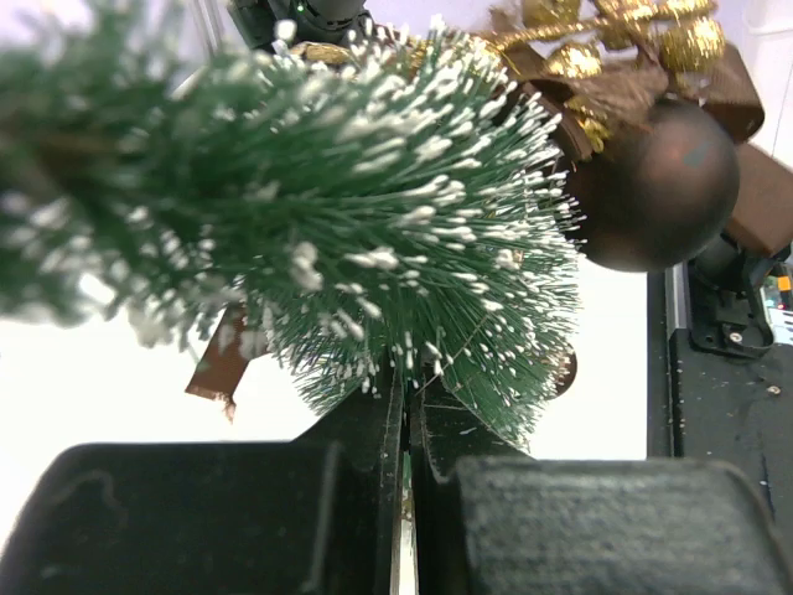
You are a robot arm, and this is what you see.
**Which is nearer to bumping into the bottom border of the picture: the brown bauble at [657, 197] or the gold bauble at [692, 46]? Format: JSON**
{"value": "the brown bauble"}

**Which is safer from a crop that removes the top part of the photo, the brown bauble at [657, 197] or the gold bauble at [692, 46]? Format: JSON**
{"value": "the brown bauble"}

**To reach the brown bauble at [657, 197] from the image centre, should the gripper move away from or towards the image's left edge? Format: JSON**
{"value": "away from"}

